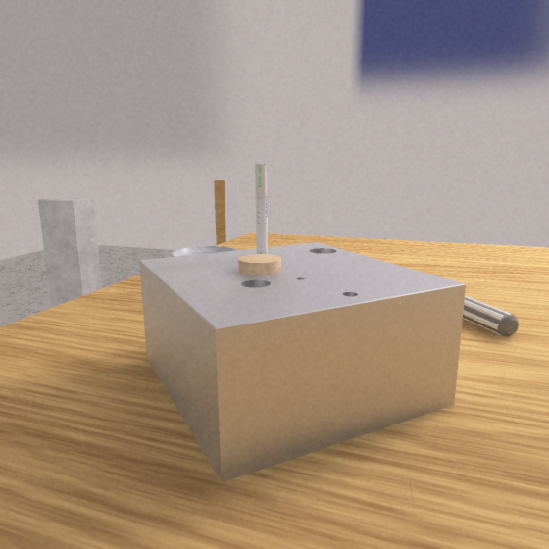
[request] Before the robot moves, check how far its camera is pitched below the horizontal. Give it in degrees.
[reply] 14
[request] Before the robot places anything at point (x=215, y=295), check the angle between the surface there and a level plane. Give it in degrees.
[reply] 0
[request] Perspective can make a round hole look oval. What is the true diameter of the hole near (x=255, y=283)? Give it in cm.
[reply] 1.7
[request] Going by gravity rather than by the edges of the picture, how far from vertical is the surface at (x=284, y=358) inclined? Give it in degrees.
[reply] 0
